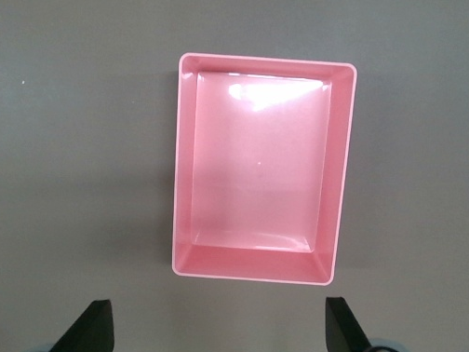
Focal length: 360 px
the pink bin depth value: 594 mm.
width (the pink bin): 244 mm.
